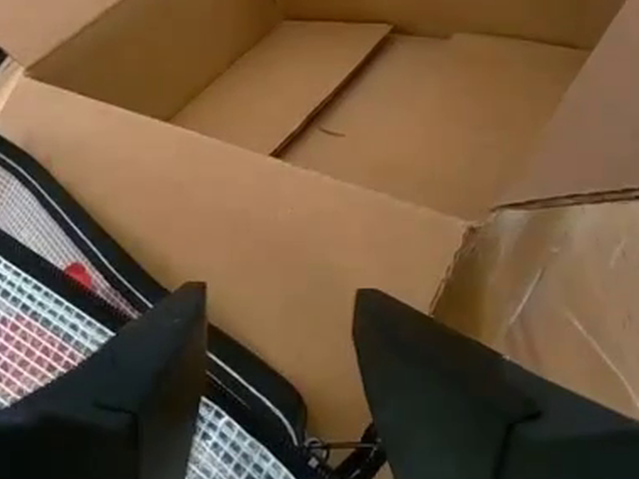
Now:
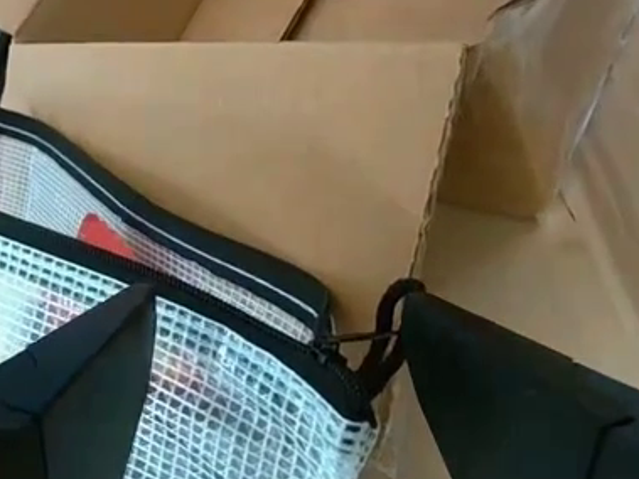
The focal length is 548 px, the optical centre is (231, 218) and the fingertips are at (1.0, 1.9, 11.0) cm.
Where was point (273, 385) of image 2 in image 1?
[261, 478]
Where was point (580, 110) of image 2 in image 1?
[519, 296]
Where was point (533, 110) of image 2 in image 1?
[496, 287]
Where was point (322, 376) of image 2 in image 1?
out of view
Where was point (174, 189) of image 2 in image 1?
[164, 263]
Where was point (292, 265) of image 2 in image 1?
[267, 365]
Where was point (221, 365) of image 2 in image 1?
[209, 447]
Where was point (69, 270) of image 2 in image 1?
[55, 303]
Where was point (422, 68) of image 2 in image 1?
[429, 231]
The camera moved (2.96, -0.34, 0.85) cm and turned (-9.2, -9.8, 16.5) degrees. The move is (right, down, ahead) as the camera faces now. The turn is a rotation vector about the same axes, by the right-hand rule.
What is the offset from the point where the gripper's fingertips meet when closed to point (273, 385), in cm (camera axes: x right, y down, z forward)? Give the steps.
In image 1: (261, 478)
Lens distortion: small
With the camera's turn undone = (261, 478) rotated by (9.2, 9.8, -16.5) degrees = (411, 353)
Shift in x = 411 − 273 = 138 px
Pixels from centre = 411 − 231 = 180 px
Depth = (focal length × move right − pixels from centre × move ahead) / shift = (548 × 2.96 − 180 × 0.85) / 138 = (1622.08 − 153) / 138 = 1469.08 / 138 = 10.6 cm
Right of the camera = (x − centre x) × depth / focal length = (273 − 231) × 10.6 / 548 = 0.8 cm
Down from the camera = (y − centre y) × depth / focal length = (385 − 218) × 10.6 / 548 = 3.2 cm
Offset = (right, down, depth) − fingertips = (0.8, 3.2, 10.6) − (1.0, 1.9, 11.0) = (-0.2, 1.3, -0.4) cm
Between the fingers? maybe
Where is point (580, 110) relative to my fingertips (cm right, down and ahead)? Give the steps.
In image 1: (519, 296)
Lens distortion: small
With the camera's turn undone = (519, 296) rotated by (9.2, 9.8, -16.5) degrees = (650, 103)
Shift in x = 650 − 580 = 70 px
Pixels from centre = 650 − 231 = 419 px
Depth = (focal length × move right − pixels from centre × move ahead) / shift = (548 × 2.96 − 419 × 0.85) / 70 = (1622.08 − 356.15) / 70 = 1265.93 / 70 = 18.1 cm
Right of the camera = (x − centre x) × depth / focal length = (580 − 231) × 18.1 / 548 = 11.5 cm
Down from the camera = (y − centre y) × depth / focal length = (110 − 218) × 18.1 / 548 = -3.6 cm
Offset = (right, down, depth) − fingertips = (11.5, -3.6, 18.1) − (1.0, 1.9, 11.0) = (10.5, -5.5, 7.1) cm
Between the fingers? no
